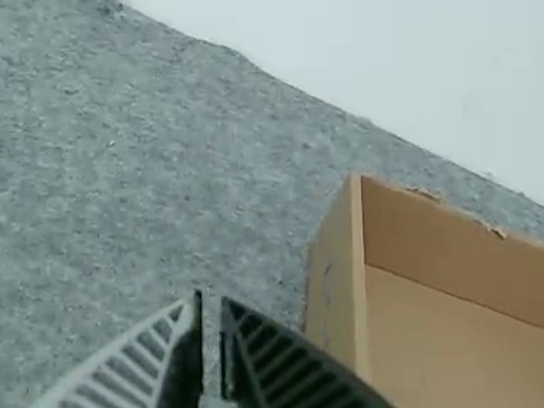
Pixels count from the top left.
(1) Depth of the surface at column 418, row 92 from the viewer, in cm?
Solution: 53.2 cm
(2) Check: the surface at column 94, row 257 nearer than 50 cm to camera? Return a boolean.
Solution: True
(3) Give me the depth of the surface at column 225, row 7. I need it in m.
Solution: 0.515 m
